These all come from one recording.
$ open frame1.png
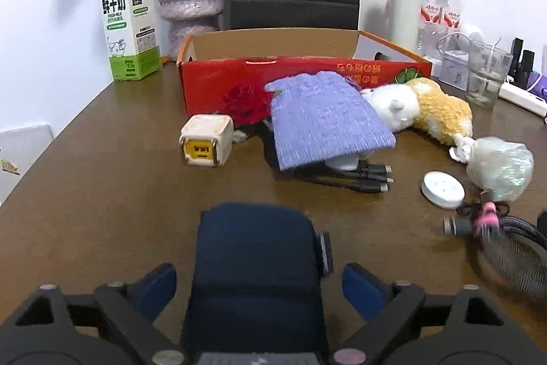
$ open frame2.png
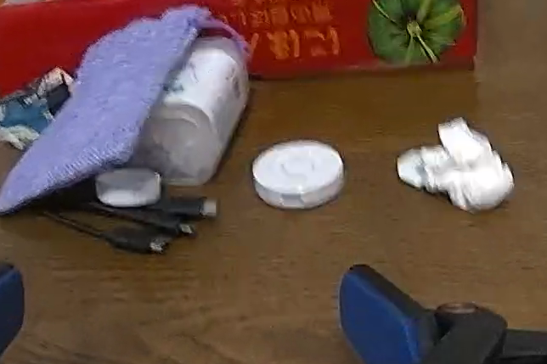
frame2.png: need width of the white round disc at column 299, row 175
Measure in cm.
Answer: 4
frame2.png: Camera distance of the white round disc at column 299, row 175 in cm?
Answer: 26
